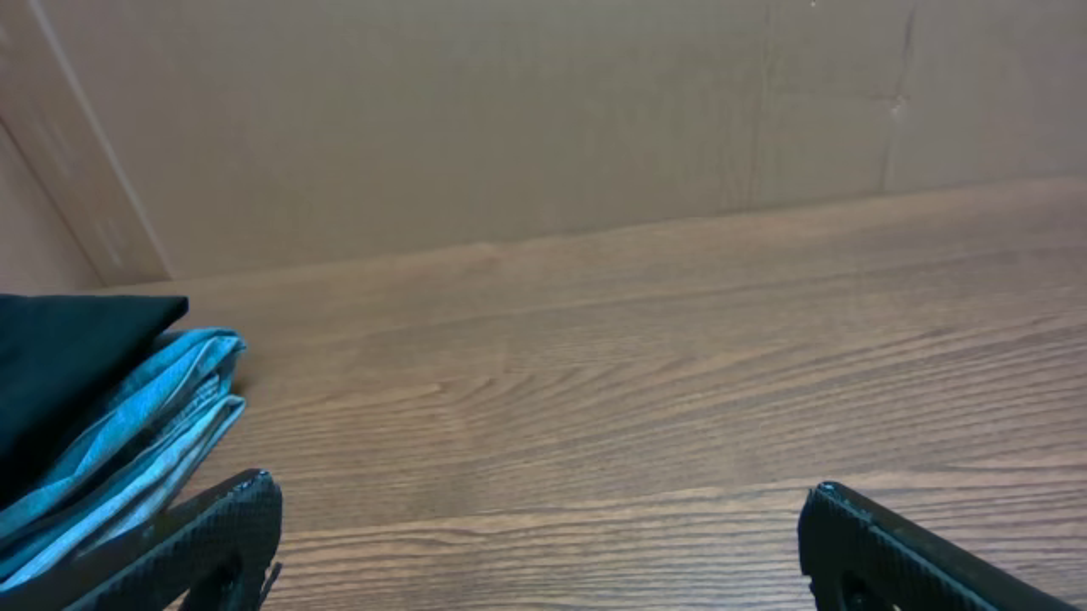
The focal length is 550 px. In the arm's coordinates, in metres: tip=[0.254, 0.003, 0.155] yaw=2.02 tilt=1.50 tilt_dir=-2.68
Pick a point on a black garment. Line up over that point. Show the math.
Black garment: pixel (73, 338)
Where the gripper would land: below the picture
Gap right in the picture ≈ -0.289 m
Gap up in the picture ≈ 0.204 m
Picture right, in the arm's axes = (cos(yaw), sin(yaw)) = (cos(2.02), sin(2.02)) = (-0.434, 0.901)
Picture up, in the arm's axes = (-sin(yaw), cos(yaw)) = (-0.901, -0.434)
Move = gap right × picture right + gap up × picture up = -0.289 × (-0.434, 0.901) + 0.204 × (-0.901, -0.434) = (-0.058, -0.349) m
Target = tip + move = (0.254, 0.003) + (-0.058, -0.349) = (0.196, -0.346) m
Distance to move = √((-0.058)² + (-0.349)²) = 0.354 m
Lined up already (within 0.02 m)? 0.354 ≥ 0.02, so no
